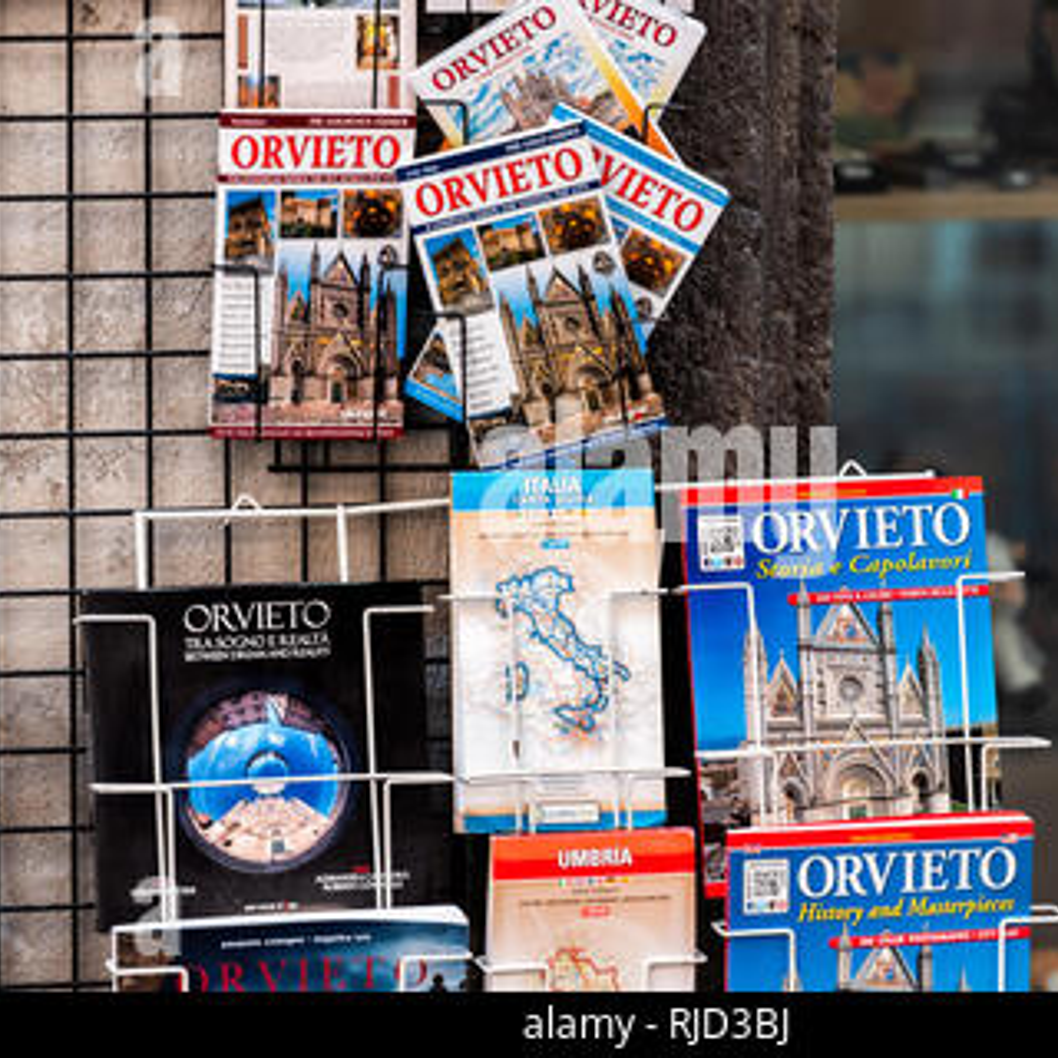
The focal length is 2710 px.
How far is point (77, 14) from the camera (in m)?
1.591
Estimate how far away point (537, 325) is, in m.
1.533
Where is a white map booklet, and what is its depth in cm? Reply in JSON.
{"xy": [557, 649], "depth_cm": 147.6}
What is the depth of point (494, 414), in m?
1.551
